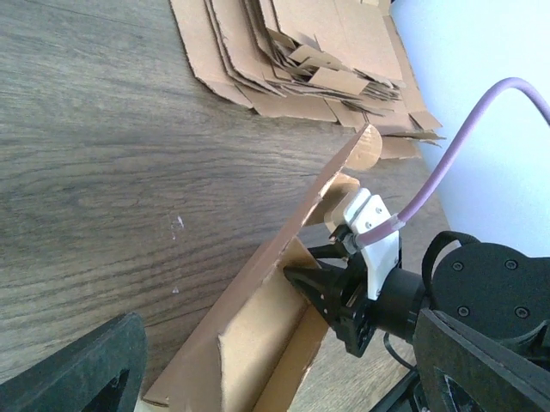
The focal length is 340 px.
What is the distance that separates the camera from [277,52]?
0.459 metres

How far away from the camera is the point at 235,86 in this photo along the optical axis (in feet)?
1.371

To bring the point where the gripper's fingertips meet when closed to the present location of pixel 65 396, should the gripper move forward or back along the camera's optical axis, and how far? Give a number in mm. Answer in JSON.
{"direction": "back", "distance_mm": 34}

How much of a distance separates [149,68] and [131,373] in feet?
1.105

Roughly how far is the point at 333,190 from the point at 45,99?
24.6 centimetres

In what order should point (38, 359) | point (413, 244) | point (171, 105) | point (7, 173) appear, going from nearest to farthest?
point (38, 359)
point (7, 173)
point (171, 105)
point (413, 244)

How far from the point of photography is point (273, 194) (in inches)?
16.04

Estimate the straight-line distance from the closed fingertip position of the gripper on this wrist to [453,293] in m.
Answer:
0.141

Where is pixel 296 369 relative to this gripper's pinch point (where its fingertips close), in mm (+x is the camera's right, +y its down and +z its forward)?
(16, 107, 200)

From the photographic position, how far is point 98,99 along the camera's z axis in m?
0.300

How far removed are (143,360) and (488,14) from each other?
874 mm

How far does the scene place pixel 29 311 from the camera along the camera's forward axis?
0.222 metres

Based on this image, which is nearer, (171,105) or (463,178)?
(171,105)

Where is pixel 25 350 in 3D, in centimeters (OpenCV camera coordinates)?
(-16.3, 9.1, 21.4)

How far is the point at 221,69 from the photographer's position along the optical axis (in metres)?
0.409

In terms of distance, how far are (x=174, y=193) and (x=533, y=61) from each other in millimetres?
723

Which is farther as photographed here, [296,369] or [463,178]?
[463,178]

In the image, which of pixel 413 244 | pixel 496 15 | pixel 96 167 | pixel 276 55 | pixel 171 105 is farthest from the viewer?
pixel 496 15

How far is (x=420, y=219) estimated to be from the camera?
640 millimetres

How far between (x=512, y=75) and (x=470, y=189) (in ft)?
0.789

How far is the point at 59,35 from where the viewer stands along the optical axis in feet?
0.969

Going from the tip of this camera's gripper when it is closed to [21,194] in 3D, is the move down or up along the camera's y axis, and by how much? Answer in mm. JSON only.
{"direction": "up", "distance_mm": 45}

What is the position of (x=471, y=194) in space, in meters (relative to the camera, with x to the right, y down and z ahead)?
(0.427, -0.032, 0.740)

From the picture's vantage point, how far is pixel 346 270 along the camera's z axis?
283 mm

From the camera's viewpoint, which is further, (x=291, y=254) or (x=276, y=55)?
(x=276, y=55)

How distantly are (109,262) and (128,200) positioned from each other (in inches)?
2.20

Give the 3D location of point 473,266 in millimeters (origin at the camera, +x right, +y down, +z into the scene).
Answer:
(115, 34, 196)
